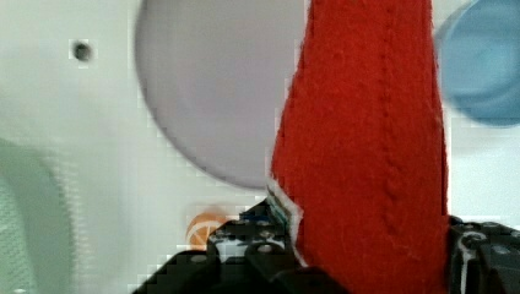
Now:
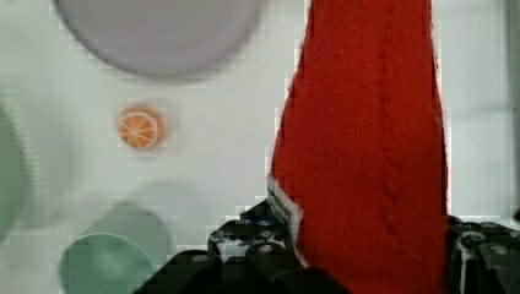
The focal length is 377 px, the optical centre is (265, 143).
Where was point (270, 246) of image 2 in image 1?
on the gripper
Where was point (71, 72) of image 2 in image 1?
out of view
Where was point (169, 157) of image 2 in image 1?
out of view
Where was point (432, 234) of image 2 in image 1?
on the gripper
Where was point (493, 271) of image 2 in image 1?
on the gripper
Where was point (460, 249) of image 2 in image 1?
on the gripper
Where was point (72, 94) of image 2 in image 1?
out of view
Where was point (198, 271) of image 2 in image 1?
on the gripper
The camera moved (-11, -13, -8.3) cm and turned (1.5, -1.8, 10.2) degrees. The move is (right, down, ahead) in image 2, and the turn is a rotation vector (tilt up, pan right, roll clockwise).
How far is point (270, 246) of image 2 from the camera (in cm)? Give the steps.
Same point in image 1: it moves with the camera, so can't triangulate
Depth ≈ 10.9 cm
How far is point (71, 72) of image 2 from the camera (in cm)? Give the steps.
Same point in image 1: out of view, so can't triangulate
Depth ≈ 46.4 cm
